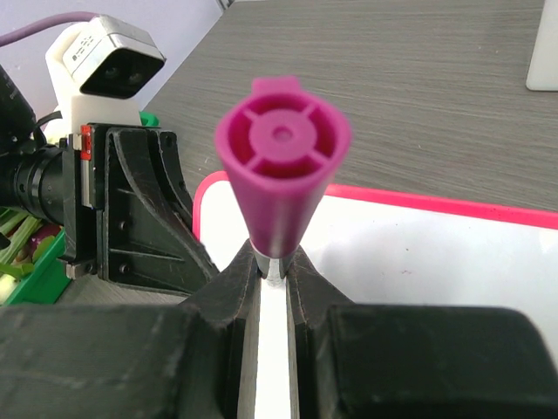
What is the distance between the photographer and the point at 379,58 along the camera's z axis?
18.15 inches

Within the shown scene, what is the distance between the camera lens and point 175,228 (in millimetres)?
210

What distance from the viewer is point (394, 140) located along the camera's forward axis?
388 mm

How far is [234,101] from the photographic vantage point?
545 millimetres

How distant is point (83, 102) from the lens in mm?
200

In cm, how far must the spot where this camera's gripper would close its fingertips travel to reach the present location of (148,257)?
10.5

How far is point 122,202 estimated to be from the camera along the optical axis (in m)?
0.212

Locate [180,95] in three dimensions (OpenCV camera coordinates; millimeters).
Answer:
(-181, -207, 621)

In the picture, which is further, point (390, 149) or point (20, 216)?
point (20, 216)

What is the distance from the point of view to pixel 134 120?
23.6cm

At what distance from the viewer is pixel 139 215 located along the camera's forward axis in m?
0.214

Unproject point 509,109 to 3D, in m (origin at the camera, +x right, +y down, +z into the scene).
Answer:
(0.237, -0.103, 0.349)

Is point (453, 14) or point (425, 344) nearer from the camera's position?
point (425, 344)

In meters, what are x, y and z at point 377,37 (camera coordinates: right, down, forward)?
(0.138, -0.246, 0.484)

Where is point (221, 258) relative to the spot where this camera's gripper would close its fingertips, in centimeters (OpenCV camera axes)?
(-3.3, 1.3, 6.1)

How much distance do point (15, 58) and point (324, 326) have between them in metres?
0.705

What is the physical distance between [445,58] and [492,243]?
1.179ft

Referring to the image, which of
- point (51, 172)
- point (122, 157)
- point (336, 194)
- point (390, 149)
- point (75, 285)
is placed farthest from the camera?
point (75, 285)

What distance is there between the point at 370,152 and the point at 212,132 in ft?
0.846

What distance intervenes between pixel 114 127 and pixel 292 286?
0.544 ft

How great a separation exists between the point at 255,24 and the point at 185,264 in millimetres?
574

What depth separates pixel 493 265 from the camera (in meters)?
0.141

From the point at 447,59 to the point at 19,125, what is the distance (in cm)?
44.0

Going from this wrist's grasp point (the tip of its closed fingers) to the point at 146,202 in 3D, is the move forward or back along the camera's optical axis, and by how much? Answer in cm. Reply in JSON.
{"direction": "forward", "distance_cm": 5.5}

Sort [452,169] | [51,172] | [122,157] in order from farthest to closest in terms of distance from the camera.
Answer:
[452,169], [51,172], [122,157]

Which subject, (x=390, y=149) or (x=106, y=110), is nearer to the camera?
(x=106, y=110)

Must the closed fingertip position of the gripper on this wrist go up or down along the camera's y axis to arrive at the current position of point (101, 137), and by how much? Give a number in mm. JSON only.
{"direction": "up", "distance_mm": 60}
